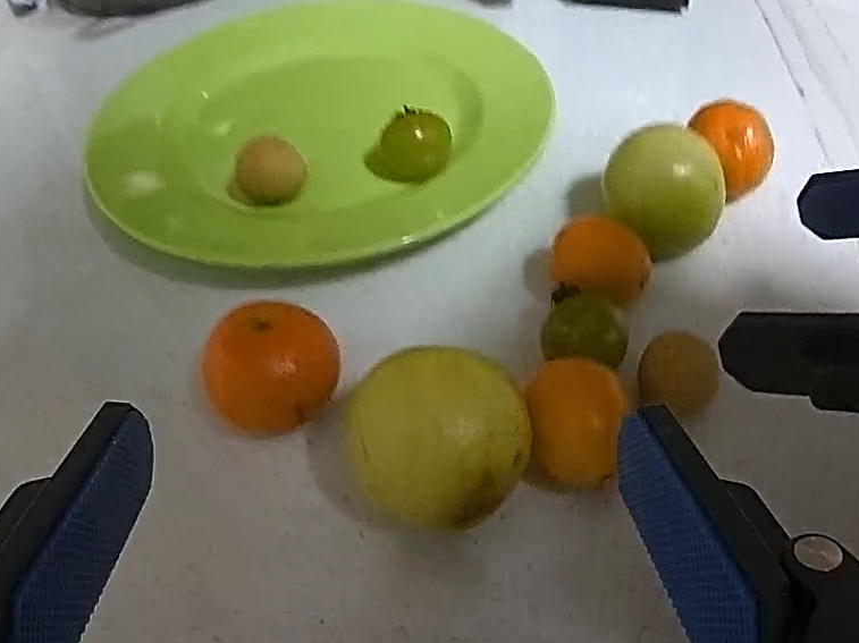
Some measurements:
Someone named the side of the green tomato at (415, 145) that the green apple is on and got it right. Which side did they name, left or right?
right
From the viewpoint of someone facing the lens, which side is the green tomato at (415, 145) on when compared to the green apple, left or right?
right
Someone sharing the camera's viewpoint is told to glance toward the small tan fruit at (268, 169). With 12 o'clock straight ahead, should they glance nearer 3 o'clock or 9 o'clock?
9 o'clock
